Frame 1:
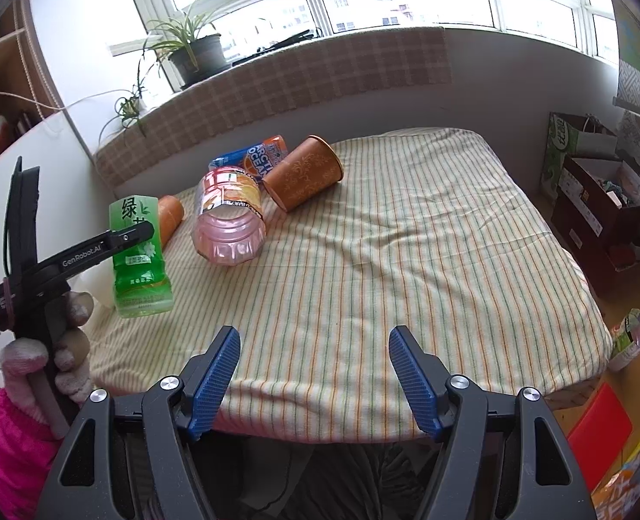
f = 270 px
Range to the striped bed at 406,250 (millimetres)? 234 mm
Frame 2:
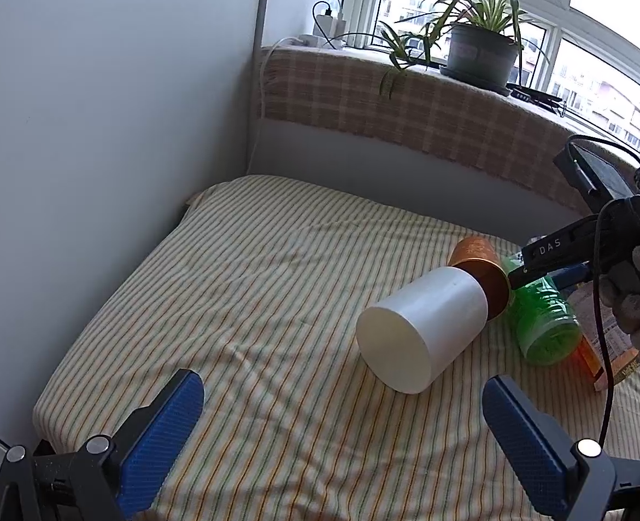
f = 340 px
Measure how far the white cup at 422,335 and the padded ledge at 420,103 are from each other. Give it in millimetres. 411 mm
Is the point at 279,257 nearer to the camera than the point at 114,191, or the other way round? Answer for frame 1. the point at 279,257
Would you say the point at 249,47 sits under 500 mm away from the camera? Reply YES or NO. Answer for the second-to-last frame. NO
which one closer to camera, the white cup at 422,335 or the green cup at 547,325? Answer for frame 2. the white cup
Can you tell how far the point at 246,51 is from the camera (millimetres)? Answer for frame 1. 937 mm
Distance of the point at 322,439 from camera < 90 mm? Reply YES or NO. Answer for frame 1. NO
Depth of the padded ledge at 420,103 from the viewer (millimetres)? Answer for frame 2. 474 mm
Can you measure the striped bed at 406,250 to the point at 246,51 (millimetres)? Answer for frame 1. 1277 mm
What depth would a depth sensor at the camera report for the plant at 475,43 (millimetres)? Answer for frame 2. 462 mm
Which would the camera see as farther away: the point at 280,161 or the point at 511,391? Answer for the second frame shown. the point at 280,161
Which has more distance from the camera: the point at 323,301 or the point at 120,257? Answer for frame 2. the point at 120,257
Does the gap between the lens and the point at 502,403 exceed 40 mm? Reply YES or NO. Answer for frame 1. YES
